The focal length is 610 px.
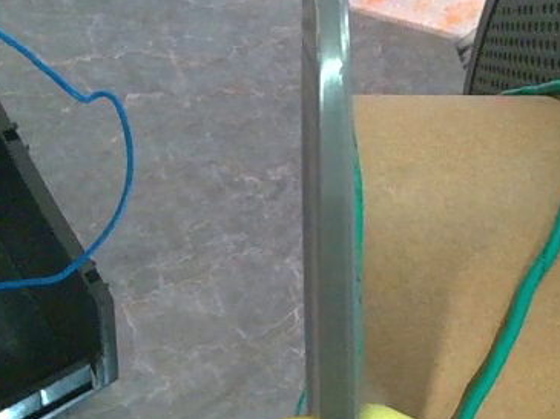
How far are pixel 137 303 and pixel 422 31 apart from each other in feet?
1.752

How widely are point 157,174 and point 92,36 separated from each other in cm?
12.4

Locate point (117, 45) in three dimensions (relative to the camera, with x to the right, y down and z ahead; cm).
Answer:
(-13.0, -13.2, 50.3)

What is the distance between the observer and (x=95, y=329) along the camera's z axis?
344mm

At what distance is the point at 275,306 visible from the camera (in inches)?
19.16

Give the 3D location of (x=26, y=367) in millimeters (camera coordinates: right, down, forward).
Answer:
(-150, 95, 373)

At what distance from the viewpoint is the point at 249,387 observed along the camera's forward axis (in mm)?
447

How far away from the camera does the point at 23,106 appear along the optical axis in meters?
0.441

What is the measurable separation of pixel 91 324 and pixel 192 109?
23.0 cm

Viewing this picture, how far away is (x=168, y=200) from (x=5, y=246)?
0.121m

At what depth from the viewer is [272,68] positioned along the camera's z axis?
1.939ft

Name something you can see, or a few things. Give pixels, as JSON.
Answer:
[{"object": "green cable", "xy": [553, 244]}, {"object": "blue cable", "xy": [89, 111]}]

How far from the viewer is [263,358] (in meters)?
0.462

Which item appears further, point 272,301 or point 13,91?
point 272,301

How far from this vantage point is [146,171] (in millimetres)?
472

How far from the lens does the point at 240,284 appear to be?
477 millimetres

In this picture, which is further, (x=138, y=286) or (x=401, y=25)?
(x=401, y=25)

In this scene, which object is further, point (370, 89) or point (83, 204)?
point (370, 89)
